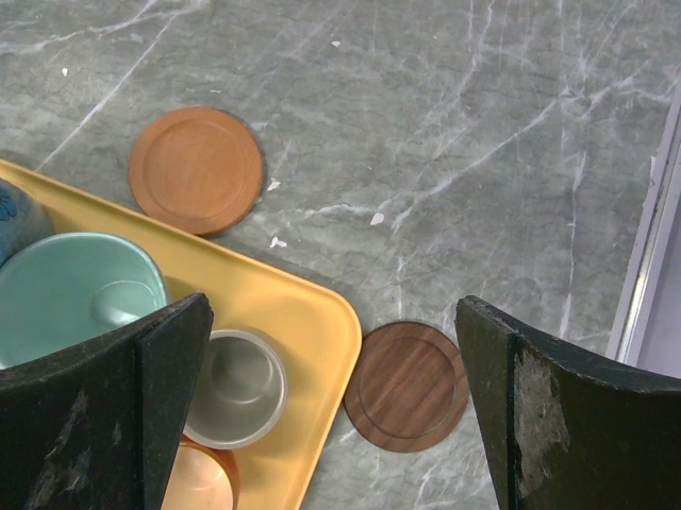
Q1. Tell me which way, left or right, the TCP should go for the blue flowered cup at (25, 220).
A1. Left

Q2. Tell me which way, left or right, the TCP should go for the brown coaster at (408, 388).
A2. Right

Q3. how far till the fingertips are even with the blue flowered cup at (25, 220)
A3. About 8.0 cm

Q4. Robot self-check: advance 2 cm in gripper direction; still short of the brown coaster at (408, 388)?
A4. Yes

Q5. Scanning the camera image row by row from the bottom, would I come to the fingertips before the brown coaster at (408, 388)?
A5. No

